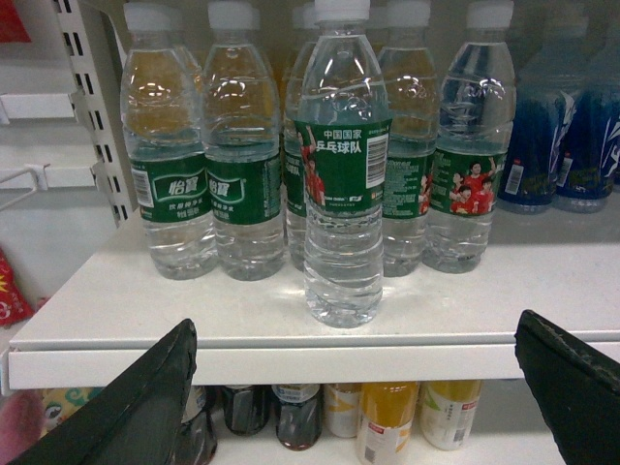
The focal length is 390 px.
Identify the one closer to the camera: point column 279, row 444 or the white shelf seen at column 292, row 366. The white shelf seen at column 292, row 366 is closer to the camera.
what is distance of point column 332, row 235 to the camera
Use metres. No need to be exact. The camera is 0.26 metres from point column 332, row 235.
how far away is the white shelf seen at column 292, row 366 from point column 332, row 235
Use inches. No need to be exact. About 4 inches.
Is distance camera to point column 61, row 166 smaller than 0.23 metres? No.
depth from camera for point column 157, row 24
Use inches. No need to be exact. It's roughly 11 inches from the lens.
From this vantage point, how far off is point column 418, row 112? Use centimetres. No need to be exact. Estimated at 29 centimetres.
